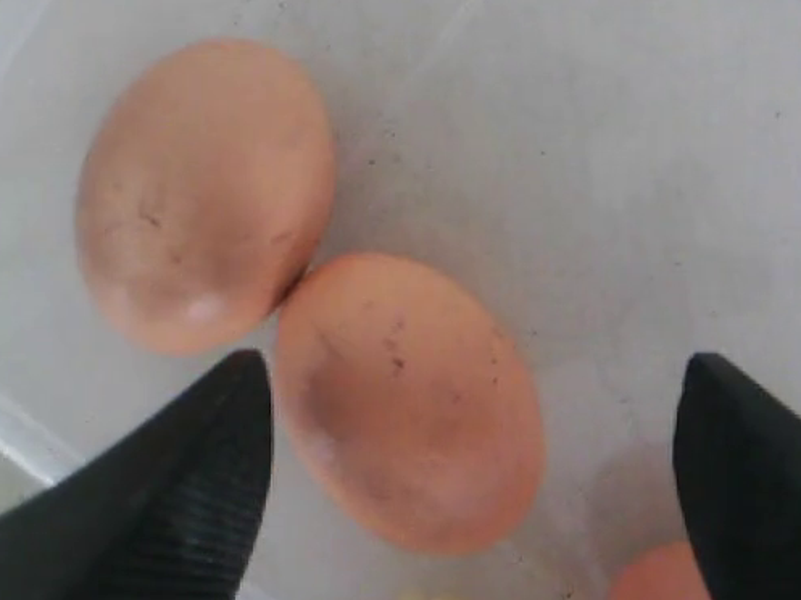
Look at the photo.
Tell me how wide the neighbour egg is. Reply in plain English. The real-world width of the neighbour egg is close to 0.042m.
Along the viewing direction, how far away is the neighbour egg? Reply in plain English. The z-distance from the camera to the neighbour egg is 0.130m.
